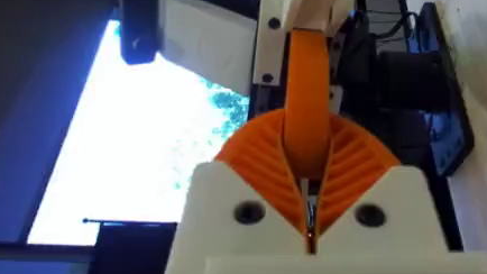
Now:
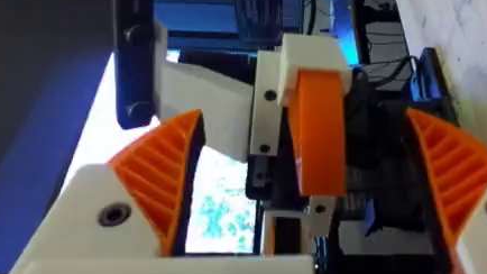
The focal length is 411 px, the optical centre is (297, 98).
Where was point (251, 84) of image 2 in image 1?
[256, 17]
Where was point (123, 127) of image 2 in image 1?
[128, 63]
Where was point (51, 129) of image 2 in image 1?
[47, 100]
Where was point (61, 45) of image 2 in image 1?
[56, 16]
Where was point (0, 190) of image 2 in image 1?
out of view
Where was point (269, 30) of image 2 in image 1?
hidden
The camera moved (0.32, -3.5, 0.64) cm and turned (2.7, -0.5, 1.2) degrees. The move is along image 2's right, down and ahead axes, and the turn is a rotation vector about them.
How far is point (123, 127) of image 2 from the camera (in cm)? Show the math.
Match in image 1: (128, 63)
Lens distortion: small
Without the rotation = (128, 63) rotated by (-2.7, 0.5, -1.2) degrees = (132, 86)
Shift in y = 86 - 127 = -41 px
Pixels from centre = 86 - 98 = -12 px
Depth = (focal length · move down - pixels from centre · move ahead) / shift = (411 · (-3.5) - (-12) · 0.64) / (-41) = (-1438.5 - (-7.68)) / (-41) = -1430.82 / (-41) = 34.9 cm
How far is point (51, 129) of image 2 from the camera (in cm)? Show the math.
Match in image 1: (47, 100)
Lens distortion: small
Without the rotation = (47, 100) rotated by (-2.7, 0.5, -1.2) degrees = (52, 125)
Shift in y = 125 - 129 = -4 px, too small to triangulate
Depth by eye ≈ 282.8 cm
